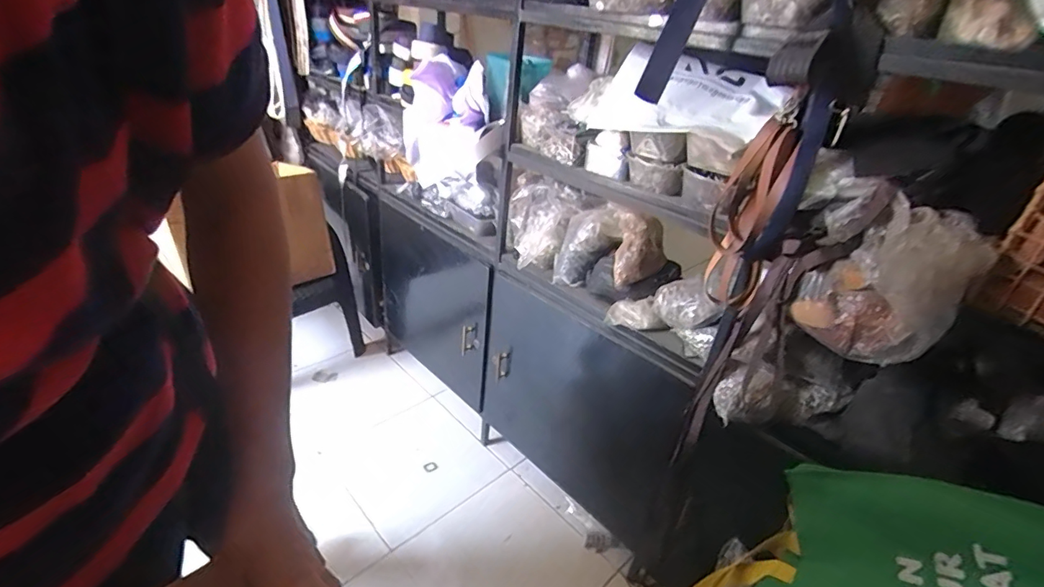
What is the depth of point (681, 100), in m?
0.767
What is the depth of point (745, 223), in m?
0.693
